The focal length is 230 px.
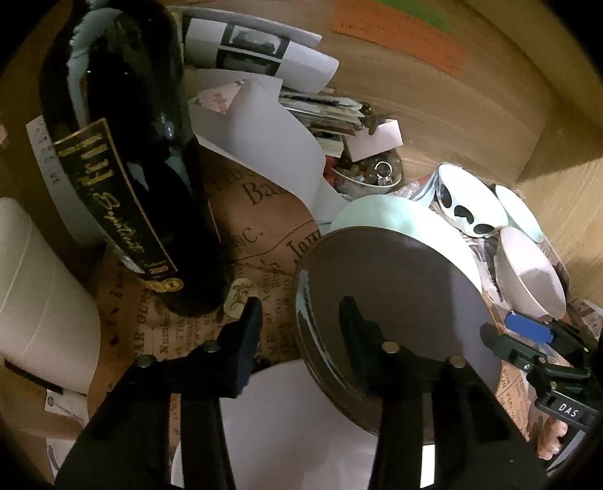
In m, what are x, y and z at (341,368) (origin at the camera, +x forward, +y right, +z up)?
(0.104, 0.021, -0.064)

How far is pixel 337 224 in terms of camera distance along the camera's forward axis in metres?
0.226

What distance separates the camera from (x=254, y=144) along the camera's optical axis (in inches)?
5.66

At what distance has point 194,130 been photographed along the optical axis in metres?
0.099

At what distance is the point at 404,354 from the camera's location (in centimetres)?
6.9

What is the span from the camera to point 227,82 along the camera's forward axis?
11.3cm

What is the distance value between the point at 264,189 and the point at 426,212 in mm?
209

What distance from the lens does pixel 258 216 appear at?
0.546 ft

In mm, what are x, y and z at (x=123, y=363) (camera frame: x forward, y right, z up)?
(118, -133, -90)

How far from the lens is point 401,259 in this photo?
0.656 feet

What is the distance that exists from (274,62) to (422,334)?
227 millimetres

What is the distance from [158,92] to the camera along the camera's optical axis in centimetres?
6.4

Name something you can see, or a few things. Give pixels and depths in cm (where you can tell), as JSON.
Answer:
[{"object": "dark bottle", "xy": [124, 158], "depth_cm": 6.4}, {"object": "white plate", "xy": [297, 426], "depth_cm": 11.7}, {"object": "pale mug", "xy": [41, 301]}]

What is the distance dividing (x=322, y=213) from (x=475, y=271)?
191 millimetres

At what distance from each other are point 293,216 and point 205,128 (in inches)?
3.58

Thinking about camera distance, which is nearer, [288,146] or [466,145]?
[288,146]

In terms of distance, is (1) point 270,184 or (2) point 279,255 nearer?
(1) point 270,184

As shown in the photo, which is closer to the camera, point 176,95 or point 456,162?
point 176,95
